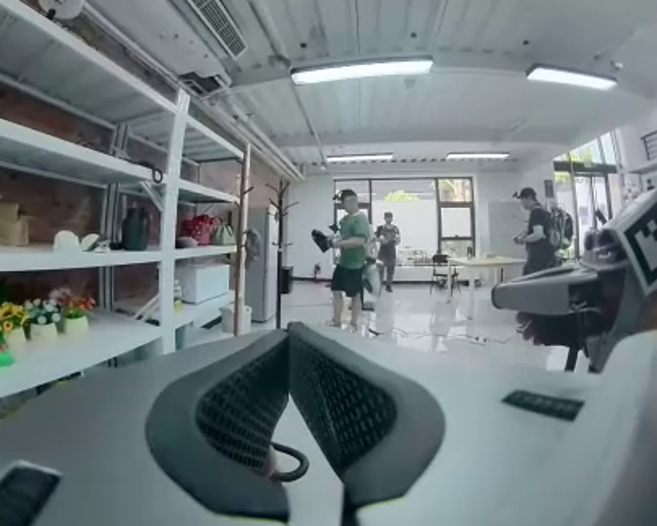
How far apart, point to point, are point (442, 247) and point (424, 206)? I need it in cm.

110 cm

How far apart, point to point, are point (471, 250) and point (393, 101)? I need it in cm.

279 cm

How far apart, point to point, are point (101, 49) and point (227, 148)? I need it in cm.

124 cm

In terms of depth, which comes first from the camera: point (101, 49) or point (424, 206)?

Point (101, 49)

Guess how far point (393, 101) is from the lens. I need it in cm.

281 cm

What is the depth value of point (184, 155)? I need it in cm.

185 cm

